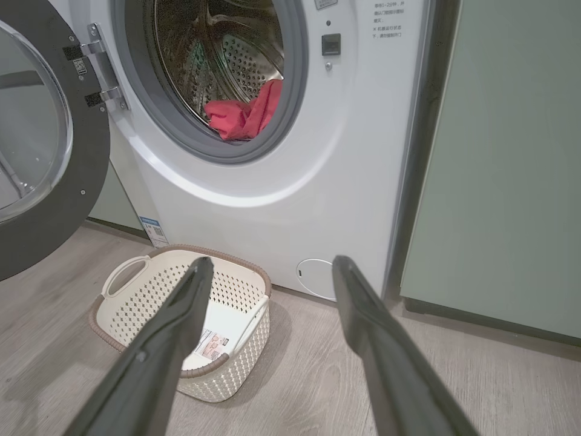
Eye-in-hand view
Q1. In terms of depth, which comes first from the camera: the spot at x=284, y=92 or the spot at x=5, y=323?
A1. the spot at x=284, y=92

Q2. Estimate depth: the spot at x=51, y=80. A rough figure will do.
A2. approx. 454 mm

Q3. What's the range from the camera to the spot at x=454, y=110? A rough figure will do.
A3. approx. 373 mm

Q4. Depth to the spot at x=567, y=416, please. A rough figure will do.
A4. approx. 459 mm

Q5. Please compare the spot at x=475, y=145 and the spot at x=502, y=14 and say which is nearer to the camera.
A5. the spot at x=502, y=14

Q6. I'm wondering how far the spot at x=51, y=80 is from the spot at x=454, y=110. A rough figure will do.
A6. approx. 587 mm

